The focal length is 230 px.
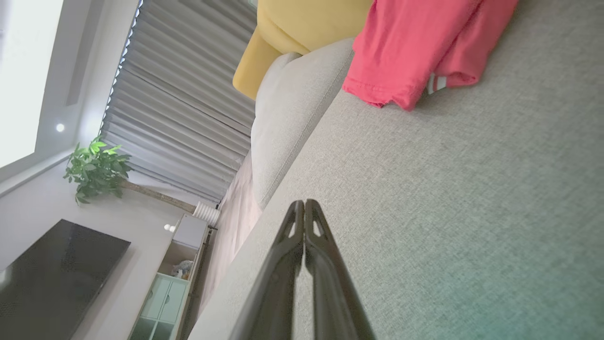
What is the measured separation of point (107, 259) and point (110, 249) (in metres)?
0.132

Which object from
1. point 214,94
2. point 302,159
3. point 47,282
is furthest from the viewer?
point 214,94

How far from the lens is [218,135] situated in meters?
3.667

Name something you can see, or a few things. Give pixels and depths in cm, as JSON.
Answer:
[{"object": "potted plant", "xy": [94, 170], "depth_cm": 276.7}, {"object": "garment", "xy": [415, 51], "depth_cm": 17.8}]

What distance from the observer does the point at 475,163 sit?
13.4 centimetres

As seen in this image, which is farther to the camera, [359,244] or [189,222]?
[189,222]

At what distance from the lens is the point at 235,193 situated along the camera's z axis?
125.17 inches

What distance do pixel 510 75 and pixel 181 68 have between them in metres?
3.849

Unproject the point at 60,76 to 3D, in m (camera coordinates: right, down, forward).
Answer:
(-2.630, -1.221, 2.384)

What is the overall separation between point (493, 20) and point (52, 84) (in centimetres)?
369.5

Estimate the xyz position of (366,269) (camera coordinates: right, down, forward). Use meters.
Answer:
(0.046, 0.059, 0.167)

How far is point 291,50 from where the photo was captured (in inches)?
70.06

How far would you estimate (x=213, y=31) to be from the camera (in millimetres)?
3026

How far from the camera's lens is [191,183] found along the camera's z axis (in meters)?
3.962

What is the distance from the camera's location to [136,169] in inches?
145.07

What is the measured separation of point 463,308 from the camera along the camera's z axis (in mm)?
112

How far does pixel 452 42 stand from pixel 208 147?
3.962 m

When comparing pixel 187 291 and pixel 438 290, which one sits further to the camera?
pixel 187 291
